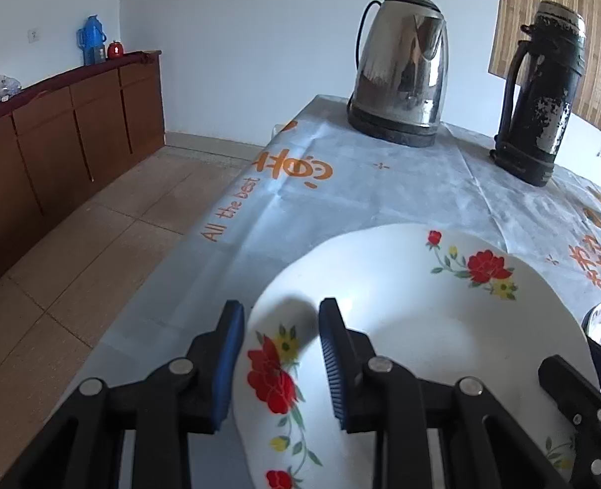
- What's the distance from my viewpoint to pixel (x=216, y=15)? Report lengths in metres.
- 1.456 metres
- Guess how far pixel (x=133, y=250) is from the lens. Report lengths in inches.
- 51.4 inches
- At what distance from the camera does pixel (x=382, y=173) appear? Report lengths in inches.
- 13.9 inches
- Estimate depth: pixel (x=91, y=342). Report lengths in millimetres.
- 913 millimetres
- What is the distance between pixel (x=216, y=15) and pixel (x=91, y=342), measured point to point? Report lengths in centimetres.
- 190.8 centimetres
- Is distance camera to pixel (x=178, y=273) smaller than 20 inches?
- yes
